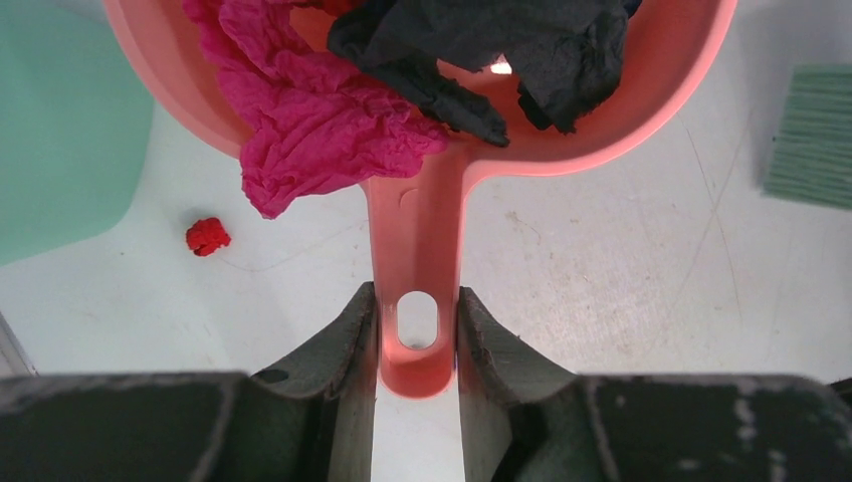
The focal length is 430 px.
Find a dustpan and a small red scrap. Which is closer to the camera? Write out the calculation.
Dustpan: pixel (417, 227), depth ~ 12.0 cm
Small red scrap: pixel (208, 235), depth ~ 38.3 cm
Depths: 12.0 < 38.3
Closer: dustpan
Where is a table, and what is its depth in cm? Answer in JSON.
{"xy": [622, 271], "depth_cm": 39.9}
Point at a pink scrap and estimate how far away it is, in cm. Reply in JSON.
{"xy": [322, 110], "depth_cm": 10.3}
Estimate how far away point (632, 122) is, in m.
0.11
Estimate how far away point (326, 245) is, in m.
0.40
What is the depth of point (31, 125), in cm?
25.6
